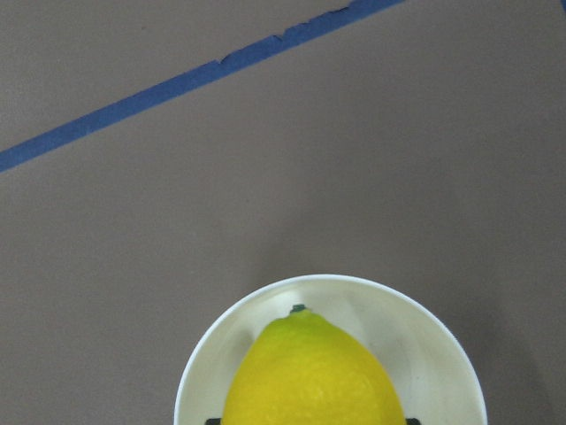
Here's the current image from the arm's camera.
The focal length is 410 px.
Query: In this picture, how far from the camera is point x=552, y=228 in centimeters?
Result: 19.2 centimetres
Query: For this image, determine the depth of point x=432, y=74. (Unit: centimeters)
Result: 19.5 centimetres
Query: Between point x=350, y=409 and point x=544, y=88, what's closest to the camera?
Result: point x=350, y=409
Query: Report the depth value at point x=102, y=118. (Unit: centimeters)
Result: 20.8 centimetres
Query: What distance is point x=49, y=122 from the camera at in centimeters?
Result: 21.0 centimetres
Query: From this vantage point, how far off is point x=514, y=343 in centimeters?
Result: 19.5 centimetres
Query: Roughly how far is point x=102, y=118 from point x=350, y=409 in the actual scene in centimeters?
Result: 17.6 centimetres
